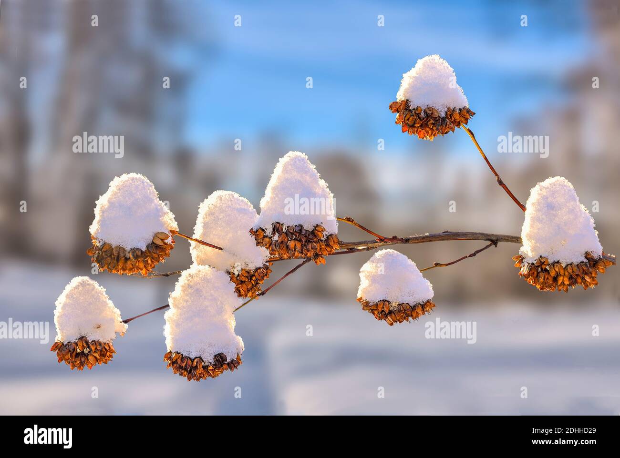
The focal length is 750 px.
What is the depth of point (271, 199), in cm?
36.8
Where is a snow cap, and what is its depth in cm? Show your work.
Location: (202, 315)
Opposite edges: (201, 265), (204, 361)
Size in pixels = √((204 − 201)² + (361 − 265)²) = 96 px
True size ≈ 4.9 cm
Depth = focal length × true size ÷ size in pixels = 750 × 4.9 ÷ 96 = 38.3 cm
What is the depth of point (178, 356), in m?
0.371
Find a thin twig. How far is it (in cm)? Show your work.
Location: (431, 238)
Opposite edges: (340, 243), (518, 236)
Size in pixels = √((518 − 340)² + (243 − 236)²) = 178 px
True size ≈ 9.2 cm
Depth = focal length × true size ÷ size in pixels = 750 × 9.2 ÷ 178 = 38.8 cm
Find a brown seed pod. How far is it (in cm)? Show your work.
Location: (562, 272)
Opposite edges: (520, 273), (611, 264)
Size in pixels = √((611 − 520)² + (273 − 264)²) = 91 px
True size ≈ 4.6 cm
Depth = focal length × true size ÷ size in pixels = 750 × 4.6 ÷ 91 = 37.9 cm
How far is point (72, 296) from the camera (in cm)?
40.2
